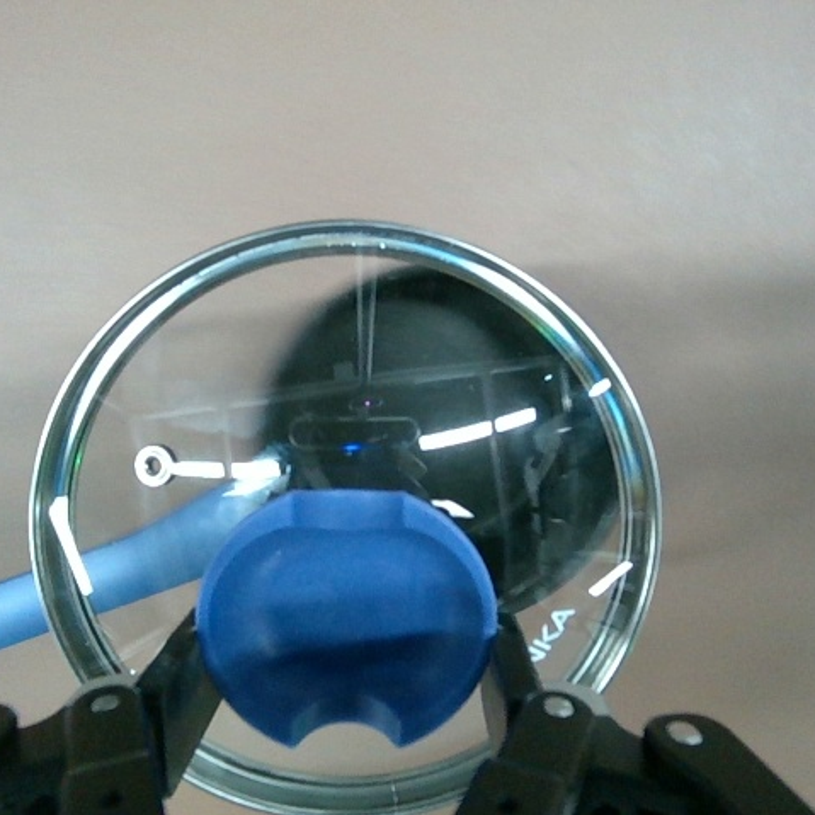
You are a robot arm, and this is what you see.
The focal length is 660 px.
Question: What's the blue knob at [347, 604]'s width? In centimetres, please. Digits only.
Answer: 6.0

Question: What's the range from the camera to the blue knob at [347, 604]? In centimetres, please. Digits only.
Answer: 13.6

